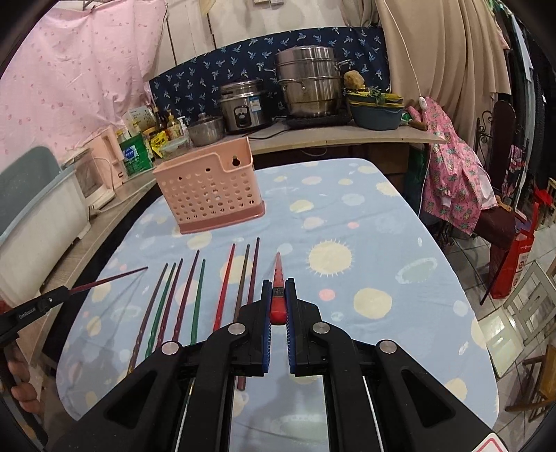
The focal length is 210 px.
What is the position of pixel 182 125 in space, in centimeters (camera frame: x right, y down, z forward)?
(-57.2, -64.3, 107.1)

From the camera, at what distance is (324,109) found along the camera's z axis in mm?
783

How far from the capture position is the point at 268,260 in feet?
1.049

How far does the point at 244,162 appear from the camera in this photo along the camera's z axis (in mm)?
405

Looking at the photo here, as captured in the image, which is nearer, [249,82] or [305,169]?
[305,169]

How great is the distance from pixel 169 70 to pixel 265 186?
116.2cm

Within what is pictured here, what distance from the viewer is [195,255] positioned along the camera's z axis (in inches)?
14.23

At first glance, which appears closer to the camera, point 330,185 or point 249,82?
point 330,185

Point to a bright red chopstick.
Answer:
(278, 278)

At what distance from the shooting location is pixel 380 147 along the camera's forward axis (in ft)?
2.437

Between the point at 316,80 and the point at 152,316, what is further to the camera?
the point at 316,80

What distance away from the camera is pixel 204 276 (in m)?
0.319

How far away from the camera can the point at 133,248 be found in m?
0.420

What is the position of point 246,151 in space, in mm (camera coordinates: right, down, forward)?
(-63, -159, 391)

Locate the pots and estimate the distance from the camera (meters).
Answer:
(309,87), 0.707 meters

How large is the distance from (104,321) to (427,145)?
1.183 metres

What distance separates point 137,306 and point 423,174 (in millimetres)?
1077

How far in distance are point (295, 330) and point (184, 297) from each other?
10.42 inches

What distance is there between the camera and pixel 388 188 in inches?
16.33
